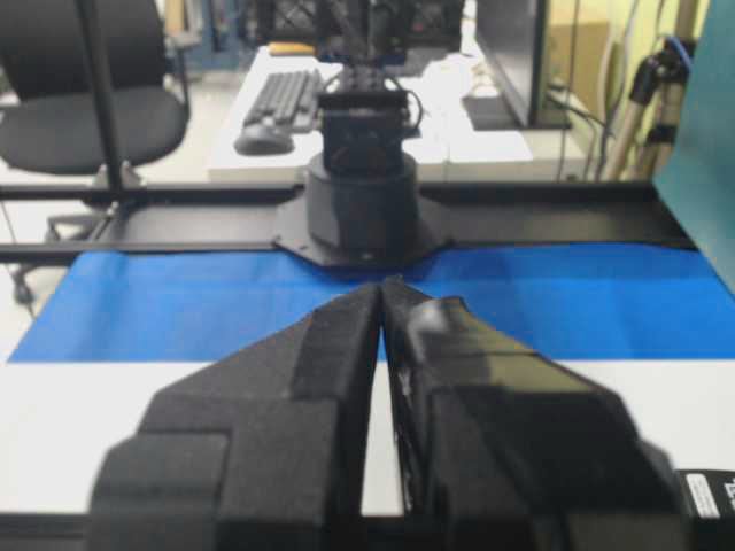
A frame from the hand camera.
- Identify the one closer to the camera: the surface at column 148, row 206 or the surface at column 195, row 90. Return JSON.
- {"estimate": "surface at column 148, row 206"}
- Give the depth of the surface at column 708, row 102 relative to the camera. Report lengths in metres. Return JSON.
- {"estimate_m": 0.77}
- The surface at column 153, row 282 further away than the surface at column 139, row 106? Return JSON.
- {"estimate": false}
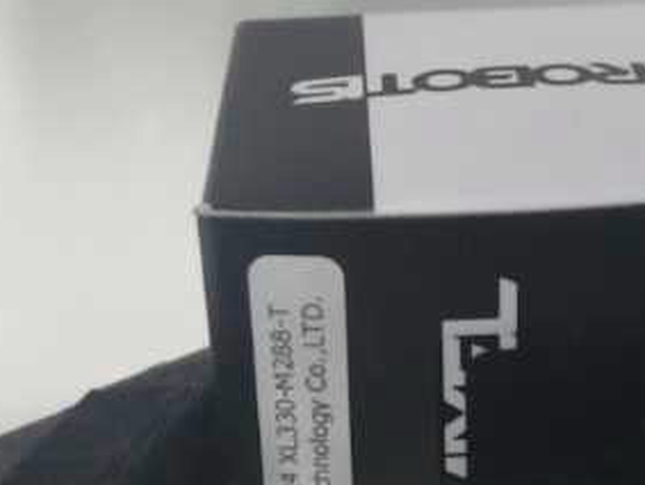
- Identify the one closer to the camera: the surface at column 450, row 146 or the surface at column 386, row 39. Return JSON.
- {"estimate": "surface at column 450, row 146"}
- Give the depth of the surface at column 554, row 329 relative to the camera. Report lengths in metres. Return JSON.
- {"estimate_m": 0.12}
- The surface at column 552, row 85 further away than the surface at column 23, row 338? Return JSON.
- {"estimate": false}
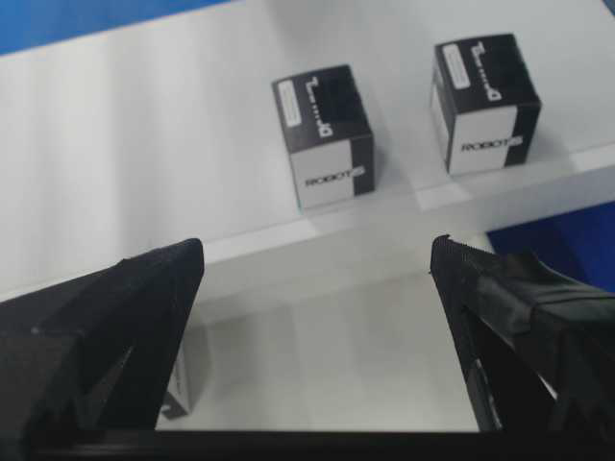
- Identify the one closer to the camera: the surface at column 521, row 401 or the surface at column 258, row 389. Return JSON.
- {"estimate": "surface at column 521, row 401"}
- Give the depth of the surface at column 610, row 230 relative to the camera. Report lengths in metres. Return JSON.
- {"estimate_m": 0.44}
- The surface at column 351, row 180 further away than the surface at column 186, row 342? Return JSON.
- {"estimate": false}
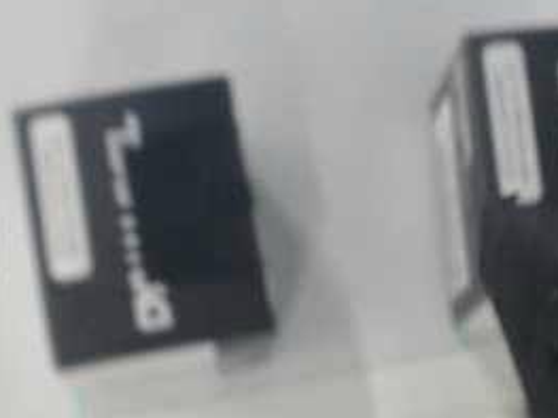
- Identify the one closer to the camera: the surface at column 90, row 285 or the surface at column 351, row 321. Return JSON.
- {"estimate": "surface at column 90, row 285"}
- Give the depth of the surface at column 202, row 90 relative to the camera. Report lengths in metres. Return JSON.
- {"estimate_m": 0.29}
- The surface at column 480, row 138 further away than the surface at column 1, row 162? Return JSON.
- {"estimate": false}
